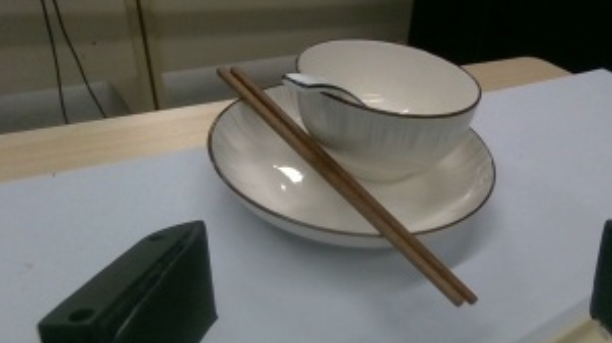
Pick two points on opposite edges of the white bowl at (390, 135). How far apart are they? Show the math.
Physical span ≈ 9.7 cm
Edges: (300, 111), (474, 111)
Apparent span = 474 − 300 = 174 px
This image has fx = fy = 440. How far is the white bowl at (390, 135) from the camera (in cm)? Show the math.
Distance from the camera = focal length × physical span / apparent span = 440 × 9.7 / 174 = 24.5 cm
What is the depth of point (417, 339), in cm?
20.8
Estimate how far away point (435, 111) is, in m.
0.301
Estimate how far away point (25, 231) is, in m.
0.226
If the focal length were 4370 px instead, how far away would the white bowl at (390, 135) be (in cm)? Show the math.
Distance from the camera = focal length × physical span / apparent span = 4370 × 9.7 / 174 = 243.6 cm
